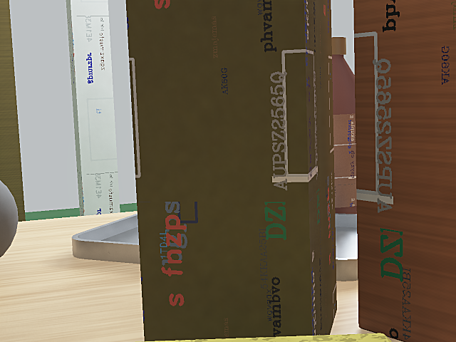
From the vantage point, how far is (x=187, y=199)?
255 millimetres

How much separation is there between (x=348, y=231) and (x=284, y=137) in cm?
27.8

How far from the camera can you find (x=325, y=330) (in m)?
0.295

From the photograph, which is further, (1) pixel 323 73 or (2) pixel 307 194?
(1) pixel 323 73

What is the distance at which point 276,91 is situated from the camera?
9.56 inches

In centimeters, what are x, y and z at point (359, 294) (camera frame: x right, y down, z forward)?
(5.9, 5.5, 31.7)

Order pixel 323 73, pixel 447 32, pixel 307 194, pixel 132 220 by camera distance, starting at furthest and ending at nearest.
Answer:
pixel 132 220
pixel 323 73
pixel 447 32
pixel 307 194

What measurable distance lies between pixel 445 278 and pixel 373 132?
0.067m

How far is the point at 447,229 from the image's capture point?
10.93 inches

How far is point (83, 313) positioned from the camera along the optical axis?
35.5cm

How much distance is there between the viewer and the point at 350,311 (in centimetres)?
34.3

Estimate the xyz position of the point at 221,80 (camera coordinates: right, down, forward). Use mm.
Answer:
(-2, -32, 247)

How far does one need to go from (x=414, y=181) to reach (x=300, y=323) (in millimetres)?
79

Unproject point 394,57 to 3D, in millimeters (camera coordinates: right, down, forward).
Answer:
(68, -46, 288)

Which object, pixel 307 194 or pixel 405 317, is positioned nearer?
pixel 307 194

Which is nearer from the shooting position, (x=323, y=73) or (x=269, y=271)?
(x=269, y=271)

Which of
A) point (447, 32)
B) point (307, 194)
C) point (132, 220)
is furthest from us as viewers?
point (132, 220)

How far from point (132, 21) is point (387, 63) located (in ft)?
0.353

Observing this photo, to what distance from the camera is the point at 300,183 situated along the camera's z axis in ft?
0.803

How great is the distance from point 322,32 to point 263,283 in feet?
0.353

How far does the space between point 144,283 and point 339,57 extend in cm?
33.0

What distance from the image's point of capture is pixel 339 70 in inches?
21.17

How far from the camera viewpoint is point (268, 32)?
0.241 metres
